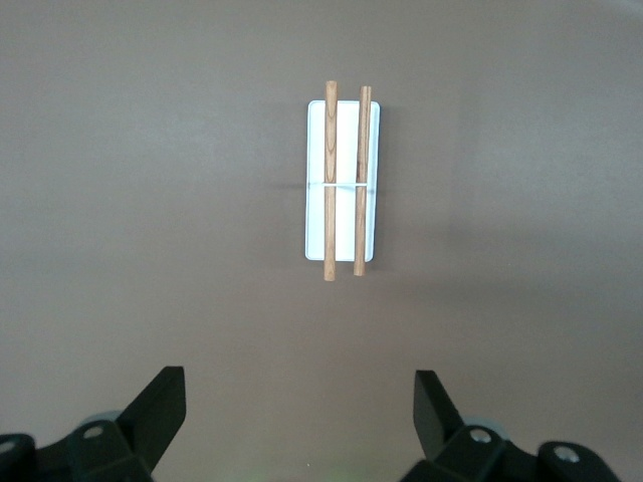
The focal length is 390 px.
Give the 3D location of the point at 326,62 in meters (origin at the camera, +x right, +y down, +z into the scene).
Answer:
(0.002, -0.269, 0.570)

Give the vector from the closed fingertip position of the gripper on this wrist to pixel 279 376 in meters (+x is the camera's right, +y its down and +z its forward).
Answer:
(-0.065, 0.157, 0.488)

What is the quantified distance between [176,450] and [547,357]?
0.651 metres

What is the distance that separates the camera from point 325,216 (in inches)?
19.21

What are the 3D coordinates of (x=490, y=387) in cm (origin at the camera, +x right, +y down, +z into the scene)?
(27.5, 23.5, 64.1)

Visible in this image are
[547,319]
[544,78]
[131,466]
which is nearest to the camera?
[131,466]

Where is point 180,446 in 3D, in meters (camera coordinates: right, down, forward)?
(-0.254, 0.353, 0.679)

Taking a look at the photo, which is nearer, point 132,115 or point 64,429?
point 132,115

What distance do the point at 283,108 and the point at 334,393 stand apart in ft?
1.526

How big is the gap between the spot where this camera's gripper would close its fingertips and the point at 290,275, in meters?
0.462

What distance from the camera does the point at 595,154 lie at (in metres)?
0.577

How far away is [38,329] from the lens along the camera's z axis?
651 millimetres

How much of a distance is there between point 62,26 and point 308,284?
0.533 metres

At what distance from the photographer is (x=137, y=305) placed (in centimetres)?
64.0

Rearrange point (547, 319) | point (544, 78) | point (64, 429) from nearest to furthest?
point (544, 78), point (547, 319), point (64, 429)

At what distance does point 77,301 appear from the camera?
641 mm

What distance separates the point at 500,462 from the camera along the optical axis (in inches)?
3.84

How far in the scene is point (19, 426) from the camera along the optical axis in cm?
68.1

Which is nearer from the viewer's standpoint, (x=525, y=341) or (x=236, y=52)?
(x=236, y=52)

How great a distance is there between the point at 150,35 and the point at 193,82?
91 millimetres

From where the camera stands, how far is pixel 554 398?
0.639 meters

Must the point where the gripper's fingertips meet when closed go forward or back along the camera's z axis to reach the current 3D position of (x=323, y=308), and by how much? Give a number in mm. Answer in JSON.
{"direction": "forward", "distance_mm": 467}

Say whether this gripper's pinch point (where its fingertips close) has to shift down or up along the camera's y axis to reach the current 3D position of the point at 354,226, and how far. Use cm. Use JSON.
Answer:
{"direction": "up", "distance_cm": 9.0}

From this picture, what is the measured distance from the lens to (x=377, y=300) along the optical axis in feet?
2.055

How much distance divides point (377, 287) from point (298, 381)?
0.678ft

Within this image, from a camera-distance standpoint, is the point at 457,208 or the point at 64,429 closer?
the point at 457,208

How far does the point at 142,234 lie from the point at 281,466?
1.521ft
